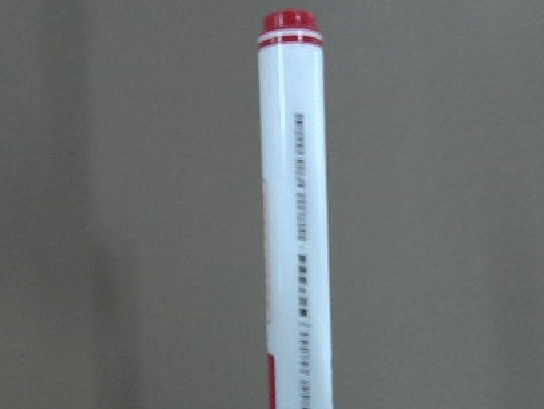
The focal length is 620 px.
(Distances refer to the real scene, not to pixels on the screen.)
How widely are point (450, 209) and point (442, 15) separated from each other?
0.094 m

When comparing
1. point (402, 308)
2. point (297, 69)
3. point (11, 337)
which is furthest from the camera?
point (402, 308)

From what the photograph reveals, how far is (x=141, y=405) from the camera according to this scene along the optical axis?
271 millimetres

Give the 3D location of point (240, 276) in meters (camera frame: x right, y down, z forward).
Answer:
(-0.015, 0.033, 0.280)

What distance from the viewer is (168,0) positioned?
0.279 m

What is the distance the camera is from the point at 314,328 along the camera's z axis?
0.425ft

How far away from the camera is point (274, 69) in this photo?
5.09 inches

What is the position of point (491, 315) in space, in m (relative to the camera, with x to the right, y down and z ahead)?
(0.106, 0.053, 0.301)

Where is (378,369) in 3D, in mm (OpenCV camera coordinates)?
(50, 77, 290)

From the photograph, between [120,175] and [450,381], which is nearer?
[120,175]

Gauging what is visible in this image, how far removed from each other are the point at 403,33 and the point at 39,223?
0.622 ft

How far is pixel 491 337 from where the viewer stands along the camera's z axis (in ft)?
0.985

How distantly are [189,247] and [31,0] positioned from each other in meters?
0.128

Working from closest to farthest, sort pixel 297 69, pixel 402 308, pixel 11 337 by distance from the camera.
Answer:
pixel 297 69 → pixel 11 337 → pixel 402 308

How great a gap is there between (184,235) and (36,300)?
69mm

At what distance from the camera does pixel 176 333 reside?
0.900 feet

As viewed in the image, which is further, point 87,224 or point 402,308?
point 402,308

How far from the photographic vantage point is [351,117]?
0.292 meters

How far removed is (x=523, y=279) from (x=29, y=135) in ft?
0.789

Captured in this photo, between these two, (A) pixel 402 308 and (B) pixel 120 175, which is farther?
(A) pixel 402 308

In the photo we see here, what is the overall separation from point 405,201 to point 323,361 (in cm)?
17.5

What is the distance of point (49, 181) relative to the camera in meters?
0.267

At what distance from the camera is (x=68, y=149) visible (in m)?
0.269
